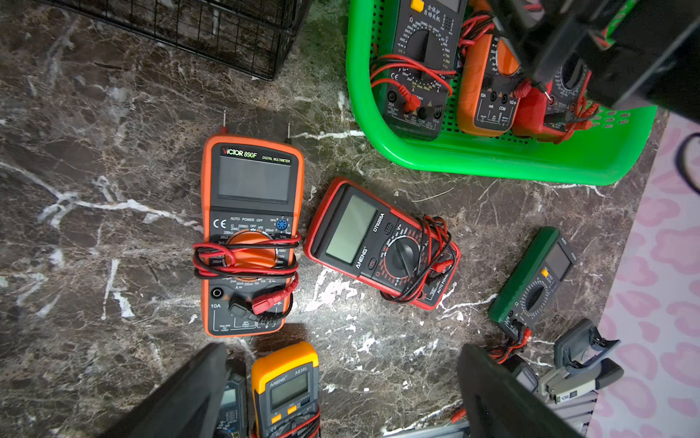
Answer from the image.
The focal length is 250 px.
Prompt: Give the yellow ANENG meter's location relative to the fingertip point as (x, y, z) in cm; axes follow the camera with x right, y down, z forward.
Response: (-5.8, 9.7, 15.3)

